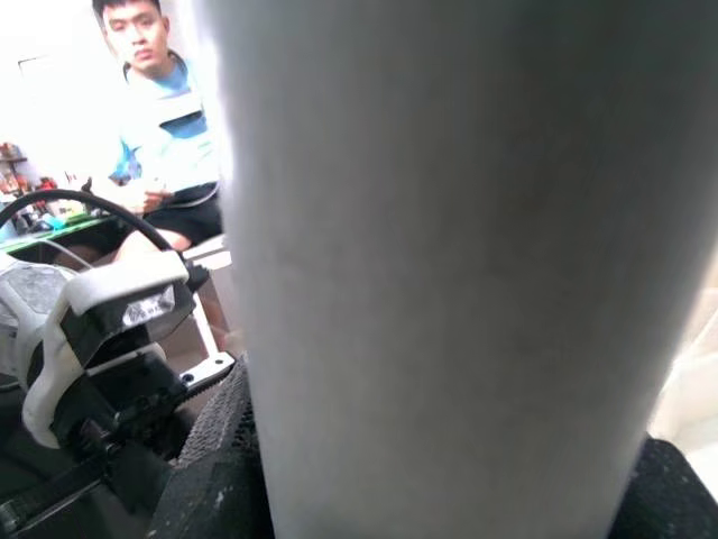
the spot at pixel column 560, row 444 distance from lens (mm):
55
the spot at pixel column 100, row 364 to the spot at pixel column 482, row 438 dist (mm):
188
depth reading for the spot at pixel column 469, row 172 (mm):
42
